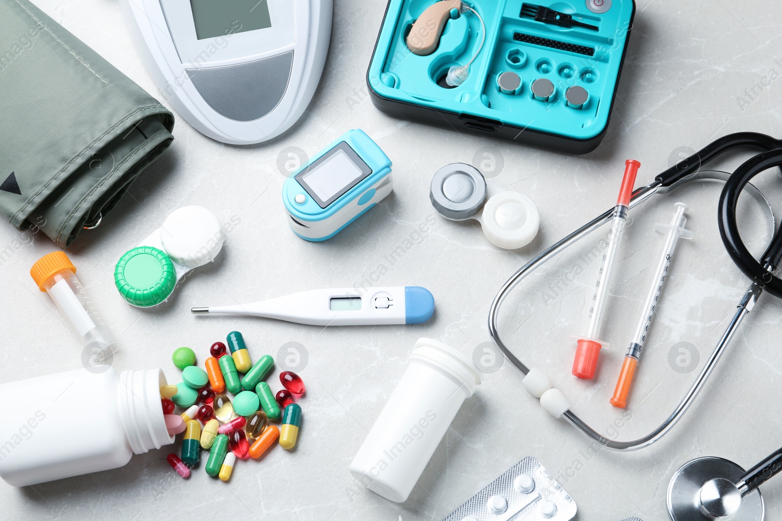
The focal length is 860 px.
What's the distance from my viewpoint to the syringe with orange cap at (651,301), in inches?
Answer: The depth is 17.8 in.
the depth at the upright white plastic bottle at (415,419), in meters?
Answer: 0.417 m, roughly.
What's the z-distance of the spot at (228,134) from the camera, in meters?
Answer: I'd estimate 0.474 m.
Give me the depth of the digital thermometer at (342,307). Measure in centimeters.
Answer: The digital thermometer at (342,307) sits about 45.2 cm away.
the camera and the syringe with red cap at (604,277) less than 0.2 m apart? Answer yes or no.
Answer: no
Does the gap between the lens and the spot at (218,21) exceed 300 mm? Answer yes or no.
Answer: yes
